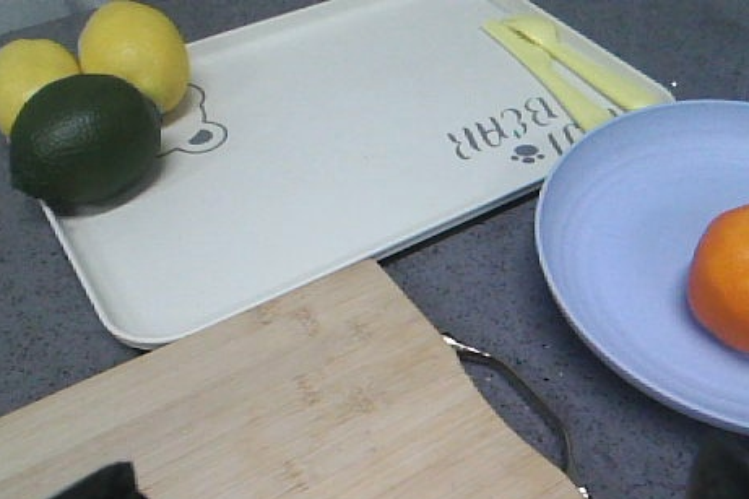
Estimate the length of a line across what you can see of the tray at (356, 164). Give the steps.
True span ≈ 37.6 cm
Edges: (59, 240), (582, 35)
Apparent span = √((582 - 59)² + (240 - 35)²) = 562 px
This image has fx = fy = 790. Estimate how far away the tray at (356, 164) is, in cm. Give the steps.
Depth = focal length × true span / apparent span = 790 × 37.6 / 562 = 52.9 cm
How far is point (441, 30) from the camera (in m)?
0.603
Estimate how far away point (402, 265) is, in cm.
44.2
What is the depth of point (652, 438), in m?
0.366
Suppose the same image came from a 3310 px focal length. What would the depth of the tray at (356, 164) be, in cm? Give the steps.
Depth = focal length × true span / apparent span = 3310 × 37.6 / 562 = 221.5 cm
